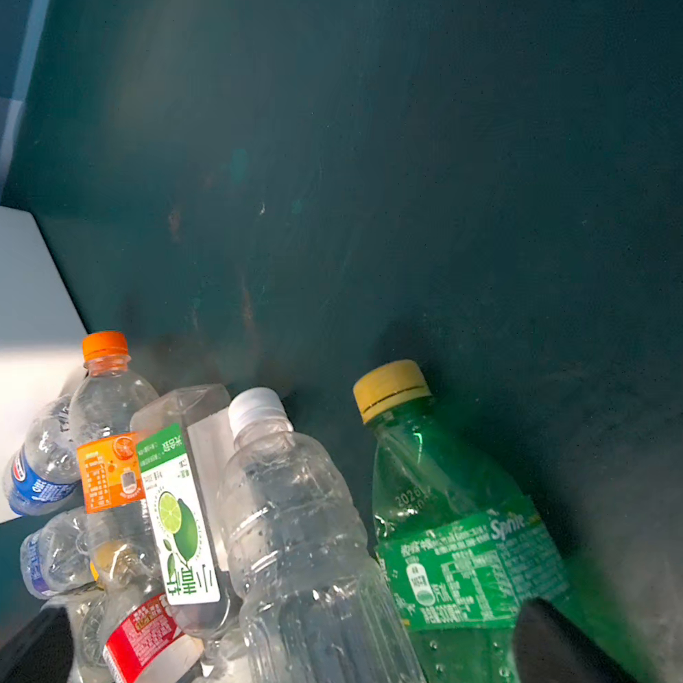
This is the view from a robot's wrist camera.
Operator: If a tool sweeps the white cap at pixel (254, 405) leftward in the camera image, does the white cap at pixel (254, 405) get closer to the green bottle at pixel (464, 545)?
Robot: no
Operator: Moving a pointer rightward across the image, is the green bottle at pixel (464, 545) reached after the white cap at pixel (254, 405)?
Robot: yes
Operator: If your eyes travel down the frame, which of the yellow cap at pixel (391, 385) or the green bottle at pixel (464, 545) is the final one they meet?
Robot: the green bottle
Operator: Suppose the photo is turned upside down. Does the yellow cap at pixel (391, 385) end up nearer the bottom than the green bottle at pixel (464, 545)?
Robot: yes
